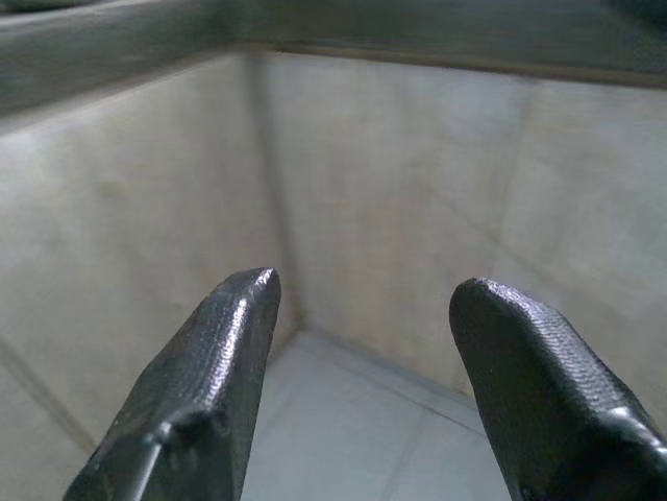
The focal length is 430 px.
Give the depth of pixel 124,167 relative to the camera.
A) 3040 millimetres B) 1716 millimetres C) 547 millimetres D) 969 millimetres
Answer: C
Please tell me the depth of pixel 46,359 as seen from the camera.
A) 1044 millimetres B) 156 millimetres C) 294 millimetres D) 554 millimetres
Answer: D
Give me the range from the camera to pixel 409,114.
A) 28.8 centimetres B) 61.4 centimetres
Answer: B
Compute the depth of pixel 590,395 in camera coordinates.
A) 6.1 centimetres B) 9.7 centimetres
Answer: A
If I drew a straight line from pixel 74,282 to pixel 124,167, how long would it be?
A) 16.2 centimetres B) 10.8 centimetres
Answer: A
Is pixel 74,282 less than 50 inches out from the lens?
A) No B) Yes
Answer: B
